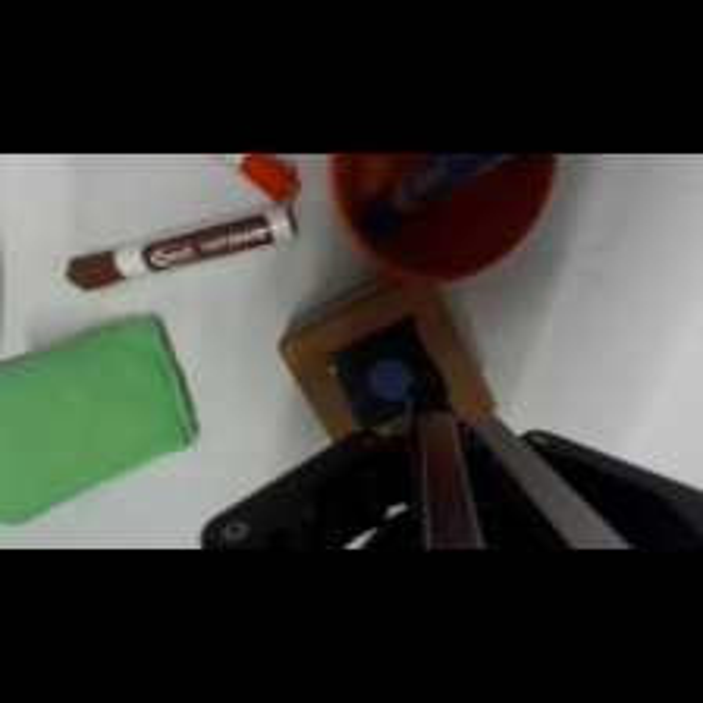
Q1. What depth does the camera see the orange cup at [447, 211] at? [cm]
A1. Roughly 20.8 cm.

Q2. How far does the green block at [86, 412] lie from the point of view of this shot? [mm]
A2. Roughly 205 mm.

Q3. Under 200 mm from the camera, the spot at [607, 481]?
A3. Yes.

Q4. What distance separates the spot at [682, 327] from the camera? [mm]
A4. Roughly 239 mm.

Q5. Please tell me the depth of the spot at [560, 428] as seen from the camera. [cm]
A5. Roughly 25.7 cm.

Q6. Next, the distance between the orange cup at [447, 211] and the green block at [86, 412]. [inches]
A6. Roughly 8.8 in.

